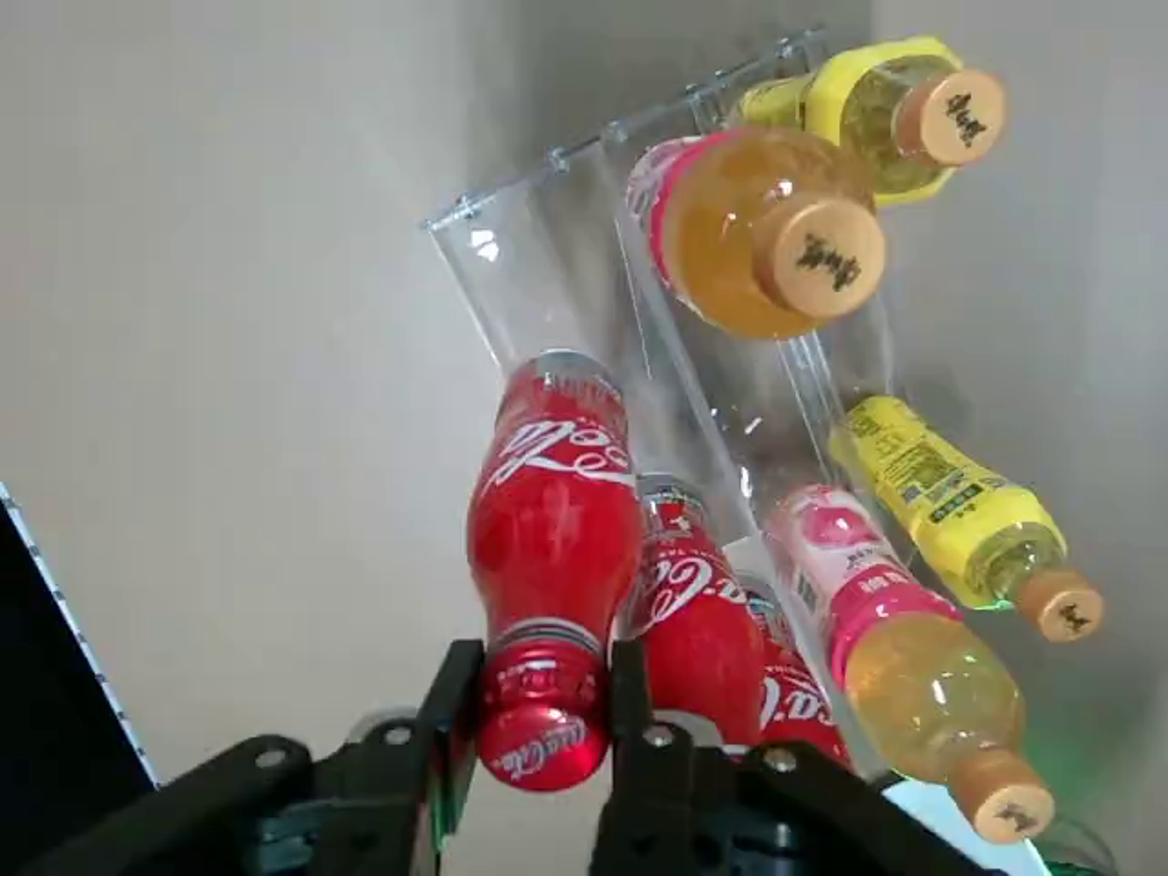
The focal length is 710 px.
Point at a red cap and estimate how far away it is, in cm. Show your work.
Location: (541, 730)
Edge pixels: (543, 639), (543, 791)
Span in the image = 791 - 639 = 152 px
Real span: about 2.9 cm
Depth = focal length * real span / span in the image = 710 * 2.9 / 152 = 13.5 cm
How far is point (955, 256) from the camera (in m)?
0.470
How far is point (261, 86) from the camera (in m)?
0.415
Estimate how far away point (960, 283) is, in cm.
47.7
